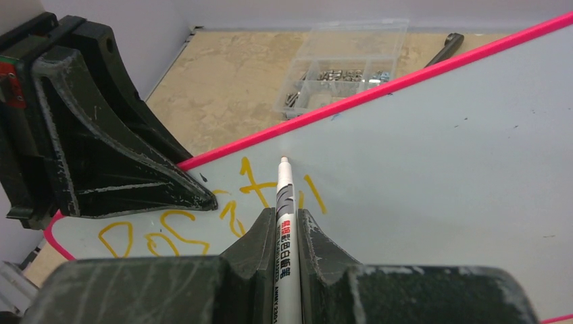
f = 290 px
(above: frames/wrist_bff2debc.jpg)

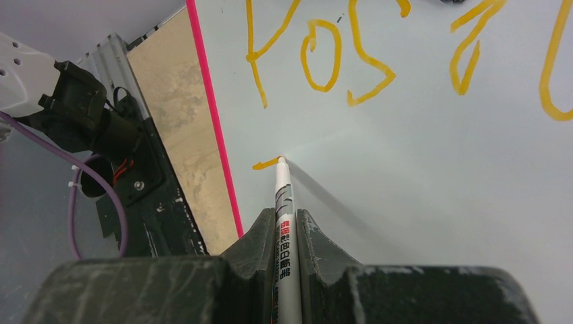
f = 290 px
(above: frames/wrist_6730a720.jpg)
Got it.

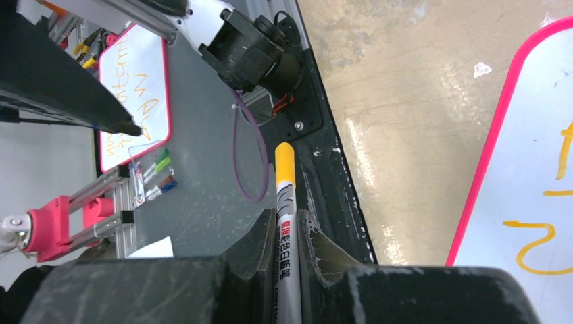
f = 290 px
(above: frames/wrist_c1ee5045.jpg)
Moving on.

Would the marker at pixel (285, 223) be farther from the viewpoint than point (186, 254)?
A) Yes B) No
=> B)
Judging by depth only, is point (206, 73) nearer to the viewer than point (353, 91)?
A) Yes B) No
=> B)
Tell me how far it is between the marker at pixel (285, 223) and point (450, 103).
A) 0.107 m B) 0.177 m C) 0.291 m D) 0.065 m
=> C)
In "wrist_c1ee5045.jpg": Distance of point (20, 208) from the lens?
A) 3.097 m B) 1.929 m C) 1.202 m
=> B)
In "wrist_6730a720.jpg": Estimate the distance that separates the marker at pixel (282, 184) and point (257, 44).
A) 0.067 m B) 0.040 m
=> A)
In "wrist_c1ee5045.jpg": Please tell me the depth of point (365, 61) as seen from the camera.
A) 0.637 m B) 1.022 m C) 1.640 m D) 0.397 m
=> D)
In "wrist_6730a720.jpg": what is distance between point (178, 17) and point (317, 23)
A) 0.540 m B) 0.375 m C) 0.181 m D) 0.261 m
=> A)
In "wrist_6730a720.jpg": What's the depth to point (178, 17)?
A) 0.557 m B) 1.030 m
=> A)
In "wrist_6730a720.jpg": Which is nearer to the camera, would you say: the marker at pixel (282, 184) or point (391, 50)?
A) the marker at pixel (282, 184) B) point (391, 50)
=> B)
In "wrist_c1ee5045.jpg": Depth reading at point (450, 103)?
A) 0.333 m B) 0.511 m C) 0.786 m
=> A)
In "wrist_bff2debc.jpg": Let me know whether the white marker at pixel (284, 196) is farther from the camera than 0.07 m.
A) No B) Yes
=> B)
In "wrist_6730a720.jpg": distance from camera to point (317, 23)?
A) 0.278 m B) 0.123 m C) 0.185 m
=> B)
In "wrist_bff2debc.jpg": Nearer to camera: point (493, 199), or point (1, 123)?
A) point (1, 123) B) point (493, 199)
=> A)
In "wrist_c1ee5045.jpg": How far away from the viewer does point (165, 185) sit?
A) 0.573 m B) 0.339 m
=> A)
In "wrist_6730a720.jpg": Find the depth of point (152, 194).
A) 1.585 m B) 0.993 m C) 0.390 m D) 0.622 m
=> C)
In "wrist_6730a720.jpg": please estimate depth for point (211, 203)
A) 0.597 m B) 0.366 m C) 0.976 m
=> B)
